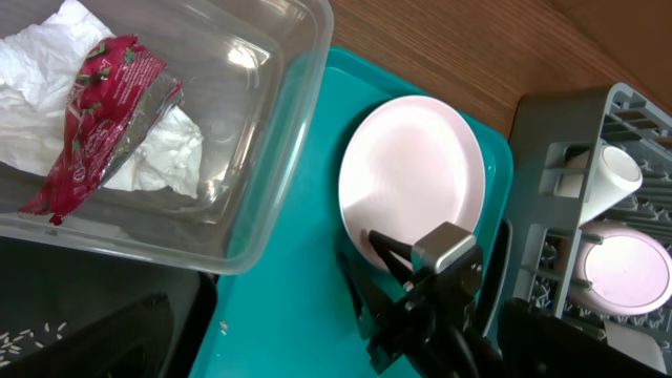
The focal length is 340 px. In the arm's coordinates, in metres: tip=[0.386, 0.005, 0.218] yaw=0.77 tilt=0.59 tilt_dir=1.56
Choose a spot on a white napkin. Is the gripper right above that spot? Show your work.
White napkin: at (43, 53)
Spot straight below the gripper: (248, 233)
Error right in the image: about -0.116 m
Error up in the image: about 0.113 m
Image right, in the arm's axes = (cos(yaw), sin(yaw)) = (cos(0.77), sin(0.77)) = (0.718, 0.696)
Image up, in the arm's axes = (-sin(yaw), cos(yaw)) = (-0.696, 0.718)
Move = error right * image right + error up * image up = -0.116 * (0.718, 0.696) + 0.113 * (-0.696, 0.718) = (-0.162, 0.000) m
Goal = tip + move = (0.386, 0.005) + (-0.162, 0.000) = (0.224, 0.005) m
Length of the move = sqrt((-0.162)^2 + 0.000^2) = 0.162 m
Lined up (within 0.02 m)? 0.162 >= 0.02, so no
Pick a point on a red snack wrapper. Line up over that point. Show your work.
Red snack wrapper: at (122, 96)
Spot straight below the gripper: (248, 233)
Error right in the image: about -0.070 m
Error up in the image: about 0.084 m
Image right, in the arm's axes = (cos(yaw), sin(yaw)) = (cos(0.77), sin(0.77)) = (0.718, 0.696)
Image up, in the arm's axes = (-sin(yaw), cos(yaw)) = (-0.696, 0.718)
Move = error right * image right + error up * image up = -0.070 * (0.718, 0.696) + 0.084 * (-0.696, 0.718) = (-0.109, 0.012) m
Goal = tip + move = (0.386, 0.005) + (-0.109, 0.012) = (0.277, 0.017) m
Length of the move = sqrt((-0.109)^2 + 0.012^2) = 0.110 m
Lined up already (within 0.02 m)? 0.110 >= 0.02, so no
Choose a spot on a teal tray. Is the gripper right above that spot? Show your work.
Teal tray: at (292, 339)
Spot straight below the gripper: (248, 233)
Error right in the image: about 0.061 m
Error up in the image: about -0.126 m
Image right, in the arm's axes = (cos(yaw), sin(yaw)) = (cos(0.77), sin(0.77)) = (0.718, 0.696)
Image up, in the arm's axes = (-sin(yaw), cos(yaw)) = (-0.696, 0.718)
Move = error right * image right + error up * image up = 0.061 * (0.718, 0.696) + (-0.126) * (-0.696, 0.718) = (0.131, -0.048) m
Goal = tip + move = (0.386, 0.005) + (0.131, -0.048) = (0.517, -0.043) m
Length of the move = sqrt(0.131^2 + (-0.048)^2) = 0.140 m
Lined up (within 0.02 m)? 0.140 >= 0.02, so no
